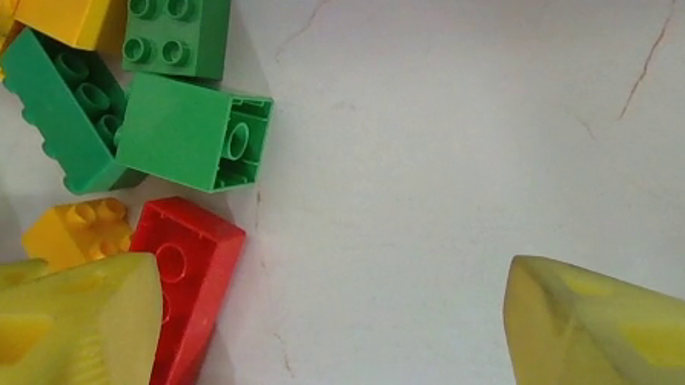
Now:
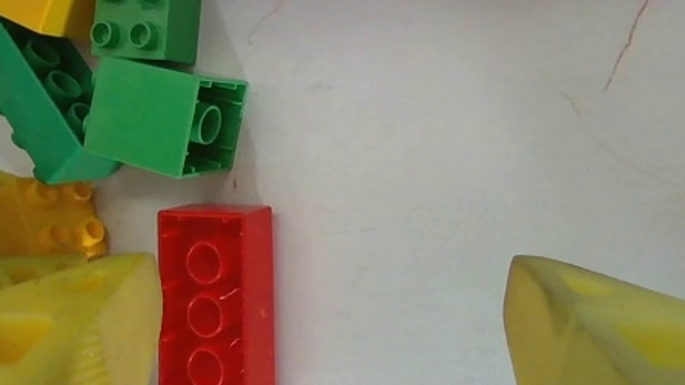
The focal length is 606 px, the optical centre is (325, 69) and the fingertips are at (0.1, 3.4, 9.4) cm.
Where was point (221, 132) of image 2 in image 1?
[248, 147]
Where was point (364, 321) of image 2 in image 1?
[383, 333]
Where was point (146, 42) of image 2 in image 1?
[178, 58]
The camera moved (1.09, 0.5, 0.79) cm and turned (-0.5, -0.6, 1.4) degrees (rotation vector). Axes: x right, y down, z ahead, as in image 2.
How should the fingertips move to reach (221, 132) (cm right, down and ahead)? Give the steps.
Match in image 1: (248, 147)
Lens distortion: small
Without the rotation = (248, 147) rotated by (0.5, 0.6, -1.4) degrees = (256, 143)
Disparity in x = 256 - 221 = 35 px
Pixels from centre = 256 - 325 = -69 px
Depth = (focal length * move right - pixels from centre * move ahead) / disparity = (606 * 1.09 - (-69) * 0.79) / 35 = (660.54 - (-54.51)) / 35 = 715.05 / 35 = 20.4 cm
Right of the camera = (x - centre x) * depth / focal length = (221 - 325) * 20.4 / 606 = -3.5 cm
Down from the camera = (y - centre y) * depth / focal length = (132 - 69) * 20.4 / 606 = 2.1 cm
From the fingertips = (right, down, depth) - fingertips = (-3.5, 2.1, 20.4) - (0.1, 3.4, 9.4) = (-3.6, -1.3, 11.0) cm
If I closed now, would that point be between the fingertips? no
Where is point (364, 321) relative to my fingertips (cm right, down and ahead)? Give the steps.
Match in image 1: (383, 333)
Lens distortion: small
Without the rotation = (383, 333) rotated by (0.5, 0.6, -1.4) degrees = (396, 325)
Disparity in x = 396 - 364 = 32 px
Pixels from centre = 396 - 325 = 71 px
Depth = (focal length * move right - pixels from centre * move ahead) / disparity = (606 * 1.09 - 71 * 0.79) / 32 = (660.54 - 56.09) / 32 = 604.45 / 32 = 18.9 cm
Right of the camera = (x - centre x) * depth / focal length = (364 - 325) * 18.9 / 606 = 1.2 cm
Down from the camera = (y - centre y) * depth / focal length = (321 - 69) * 18.9 / 606 = 7.9 cm
From the fingertips = (right, down, depth) - fingertips = (1.2, 7.9, 18.9) - (0.1, 3.4, 9.4) = (1.1, 4.5, 9.5) cm
If I closed now, would that point be between the fingertips? no
